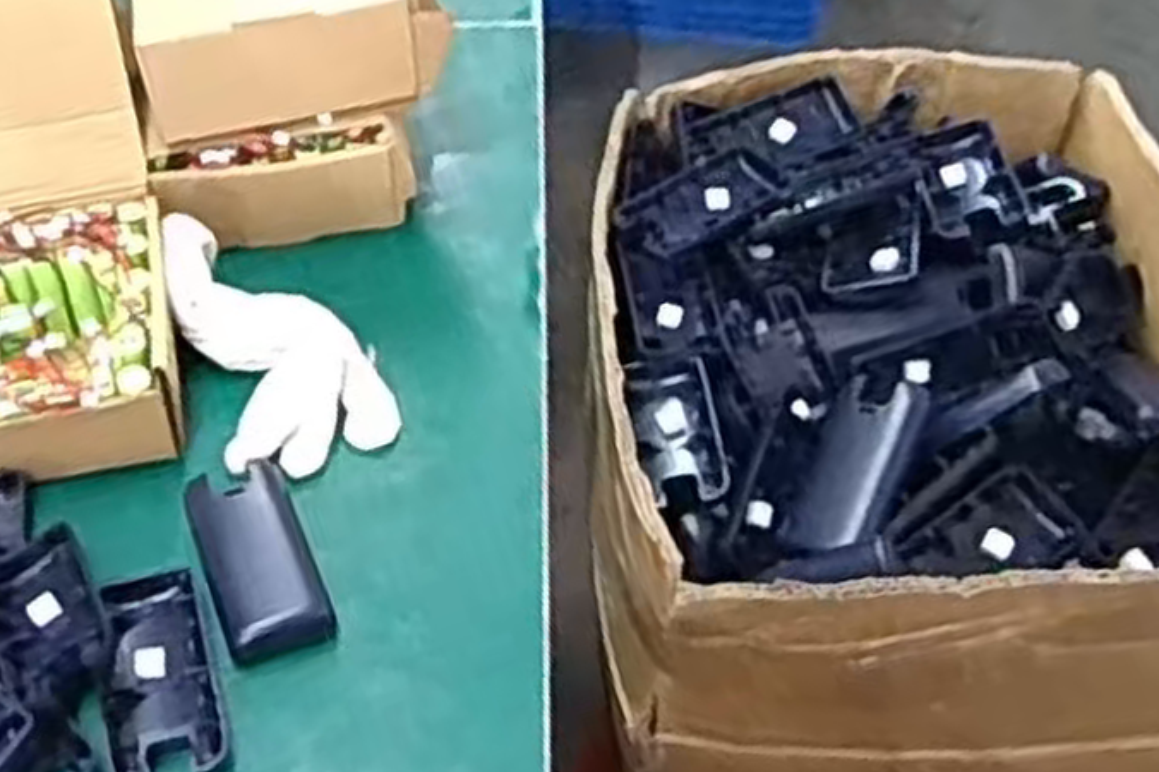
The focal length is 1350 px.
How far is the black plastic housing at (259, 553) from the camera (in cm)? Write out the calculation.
Edges: (204, 475), (265, 663)
Actual span ≈ 8.1 cm
Apparent span = √((265 - 204)² + (663 - 475)²) = 198 px
Distance from the camera = focal length × actual span / apparent span = 1350 × 8.1 / 198 = 55.2 cm
